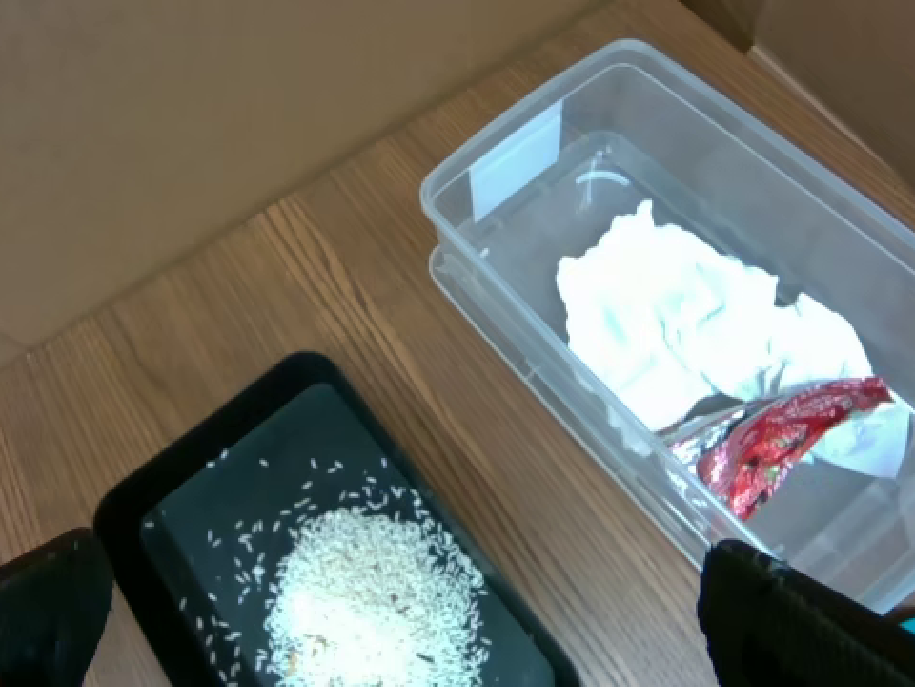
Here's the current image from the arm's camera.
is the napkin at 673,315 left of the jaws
no
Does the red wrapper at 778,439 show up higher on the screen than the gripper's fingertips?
yes
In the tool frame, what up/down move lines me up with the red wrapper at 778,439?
down by 0.138 meters
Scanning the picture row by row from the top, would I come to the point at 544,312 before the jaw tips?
yes
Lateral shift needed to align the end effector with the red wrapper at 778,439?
right by 0.219 meters
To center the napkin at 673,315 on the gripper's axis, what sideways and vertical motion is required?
right by 0.178 meters and down by 0.093 meters
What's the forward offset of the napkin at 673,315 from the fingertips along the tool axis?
0.312 meters
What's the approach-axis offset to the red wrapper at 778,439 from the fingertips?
0.232 meters
